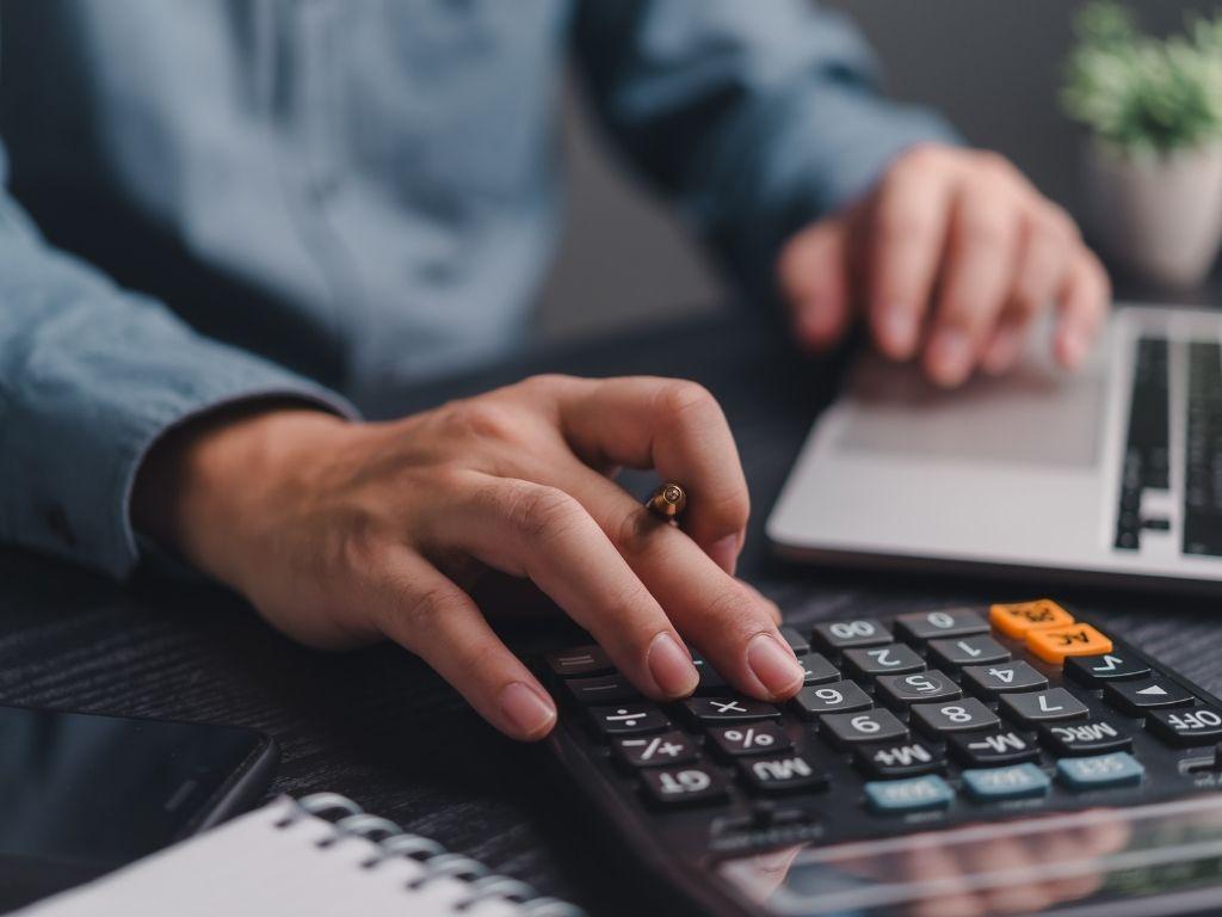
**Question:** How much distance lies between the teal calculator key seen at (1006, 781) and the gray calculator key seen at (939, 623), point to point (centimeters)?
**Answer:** Approx. 6.2 centimeters.

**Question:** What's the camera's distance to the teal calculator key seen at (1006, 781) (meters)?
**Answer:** Approx. 0.333 meters.

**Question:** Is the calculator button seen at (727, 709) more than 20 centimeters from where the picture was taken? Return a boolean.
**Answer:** True

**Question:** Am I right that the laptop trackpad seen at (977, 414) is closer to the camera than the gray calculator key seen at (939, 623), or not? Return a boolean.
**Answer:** False

